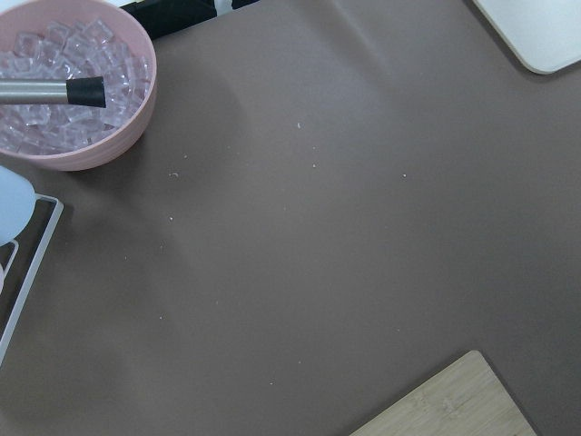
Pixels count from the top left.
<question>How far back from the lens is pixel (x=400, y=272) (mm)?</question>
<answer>Roughly 481 millimeters from the viewpoint.</answer>
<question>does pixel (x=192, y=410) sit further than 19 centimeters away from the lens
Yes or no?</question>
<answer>Yes.</answer>
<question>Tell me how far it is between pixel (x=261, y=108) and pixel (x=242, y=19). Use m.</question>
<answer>Around 0.146 meters, point to point.</answer>
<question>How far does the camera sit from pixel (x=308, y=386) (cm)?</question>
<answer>Roughly 43.2 centimeters from the viewpoint.</answer>
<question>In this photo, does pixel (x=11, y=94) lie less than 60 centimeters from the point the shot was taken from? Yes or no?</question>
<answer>Yes.</answer>
